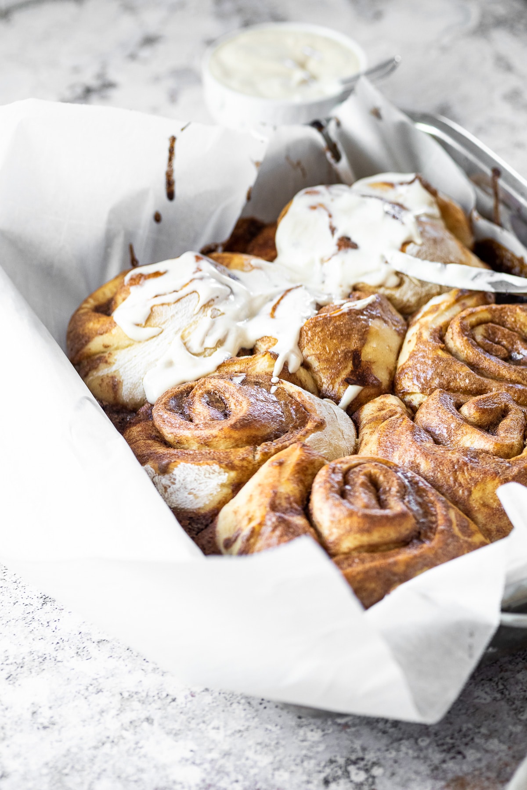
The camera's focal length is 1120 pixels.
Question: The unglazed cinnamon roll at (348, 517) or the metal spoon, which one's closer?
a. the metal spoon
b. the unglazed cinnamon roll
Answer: b

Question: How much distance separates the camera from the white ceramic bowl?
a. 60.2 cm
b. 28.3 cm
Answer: a

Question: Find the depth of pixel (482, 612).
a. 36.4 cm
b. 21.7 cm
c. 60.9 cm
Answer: a

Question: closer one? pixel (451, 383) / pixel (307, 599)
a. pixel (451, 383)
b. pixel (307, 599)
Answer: b

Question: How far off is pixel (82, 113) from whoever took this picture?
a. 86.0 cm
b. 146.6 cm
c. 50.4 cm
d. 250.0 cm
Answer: c

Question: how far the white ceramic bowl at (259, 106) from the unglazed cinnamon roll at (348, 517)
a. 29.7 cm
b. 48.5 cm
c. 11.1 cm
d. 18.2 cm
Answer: a

